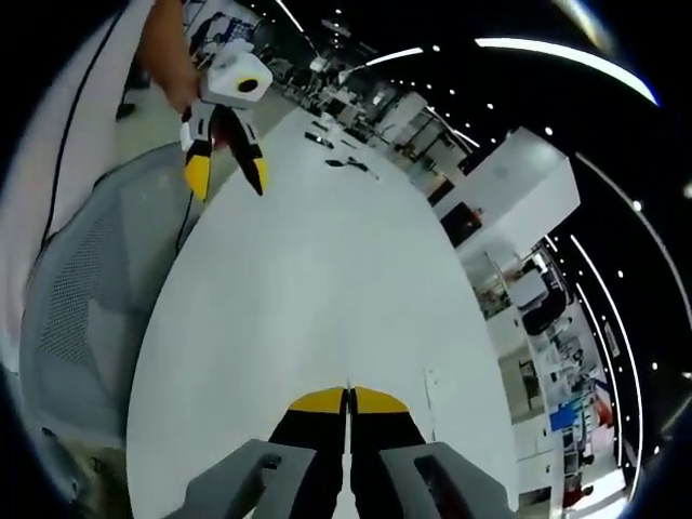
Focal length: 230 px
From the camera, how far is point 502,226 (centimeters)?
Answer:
217.8 cm
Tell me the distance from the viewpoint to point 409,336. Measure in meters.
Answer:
0.551 m
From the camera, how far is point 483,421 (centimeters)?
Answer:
53.6 cm
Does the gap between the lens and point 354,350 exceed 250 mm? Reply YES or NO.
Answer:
YES
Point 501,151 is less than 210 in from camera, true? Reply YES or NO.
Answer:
YES
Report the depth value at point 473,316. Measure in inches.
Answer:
35.4 in
